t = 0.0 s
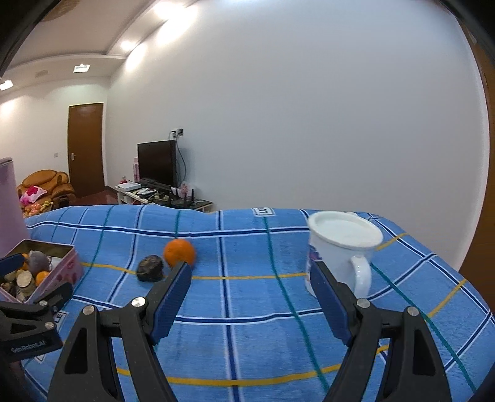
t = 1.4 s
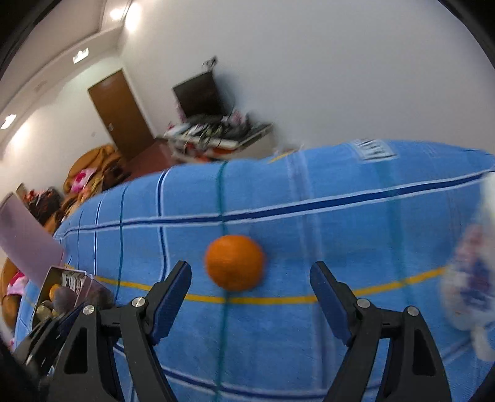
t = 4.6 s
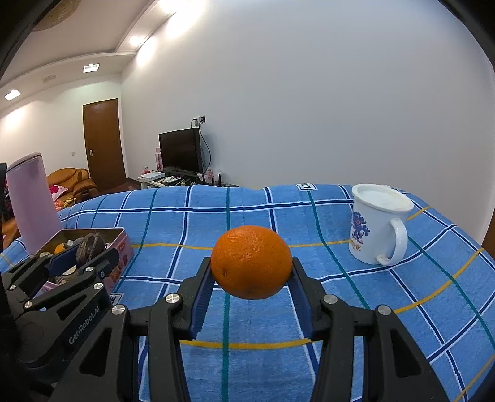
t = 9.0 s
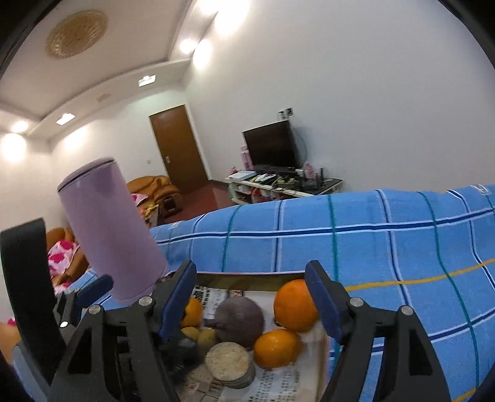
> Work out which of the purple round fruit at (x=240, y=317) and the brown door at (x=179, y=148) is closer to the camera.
The purple round fruit.
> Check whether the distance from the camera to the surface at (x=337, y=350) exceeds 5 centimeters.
Yes.
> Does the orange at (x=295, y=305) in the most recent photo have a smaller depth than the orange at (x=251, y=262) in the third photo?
No.
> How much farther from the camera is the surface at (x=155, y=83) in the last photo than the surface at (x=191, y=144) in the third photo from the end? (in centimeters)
134.7 centimeters.
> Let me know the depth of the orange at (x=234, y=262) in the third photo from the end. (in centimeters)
~13.5 centimeters.
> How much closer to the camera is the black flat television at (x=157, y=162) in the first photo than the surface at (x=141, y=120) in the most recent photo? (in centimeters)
160.8 centimeters.
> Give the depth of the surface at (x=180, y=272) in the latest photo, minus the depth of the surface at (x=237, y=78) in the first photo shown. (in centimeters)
-108.1 centimeters.
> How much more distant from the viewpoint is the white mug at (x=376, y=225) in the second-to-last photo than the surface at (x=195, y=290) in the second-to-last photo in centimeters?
~12.9 centimeters.
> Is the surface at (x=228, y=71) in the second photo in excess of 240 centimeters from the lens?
No.
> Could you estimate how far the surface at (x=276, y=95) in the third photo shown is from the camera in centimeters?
~114.5 centimeters.
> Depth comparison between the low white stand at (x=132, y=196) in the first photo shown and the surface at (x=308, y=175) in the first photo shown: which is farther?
The low white stand at (x=132, y=196) in the first photo shown.
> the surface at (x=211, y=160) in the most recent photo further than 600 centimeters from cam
No.
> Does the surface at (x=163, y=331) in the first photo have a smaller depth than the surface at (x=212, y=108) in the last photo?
Yes.
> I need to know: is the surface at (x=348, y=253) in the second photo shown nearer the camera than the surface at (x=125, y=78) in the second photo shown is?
Yes.
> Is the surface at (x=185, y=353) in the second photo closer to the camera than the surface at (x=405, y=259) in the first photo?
Yes.
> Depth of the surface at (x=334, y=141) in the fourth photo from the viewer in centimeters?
~129.9 centimeters.
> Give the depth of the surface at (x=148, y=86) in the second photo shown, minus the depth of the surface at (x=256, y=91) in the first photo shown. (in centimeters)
122.7 centimeters.
